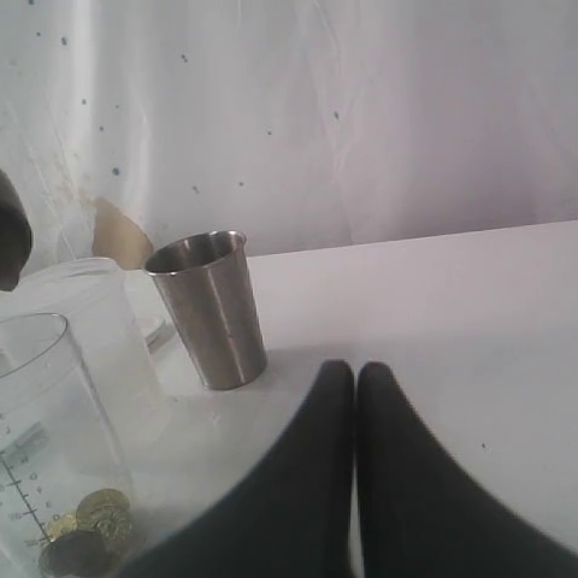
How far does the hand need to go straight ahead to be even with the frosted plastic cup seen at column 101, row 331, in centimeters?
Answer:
Roughly 28.3 centimeters
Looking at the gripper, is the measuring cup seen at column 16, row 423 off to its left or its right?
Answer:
Left
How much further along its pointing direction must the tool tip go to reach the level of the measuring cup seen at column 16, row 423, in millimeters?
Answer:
Roughly 155 millimeters
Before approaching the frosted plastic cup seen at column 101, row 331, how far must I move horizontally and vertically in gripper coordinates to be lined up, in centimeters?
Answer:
17.3 centimeters to the left / 12.1 centimeters down
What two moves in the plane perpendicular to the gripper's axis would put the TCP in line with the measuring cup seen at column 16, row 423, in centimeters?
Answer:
16.6 centimeters to the left / 10.7 centimeters down
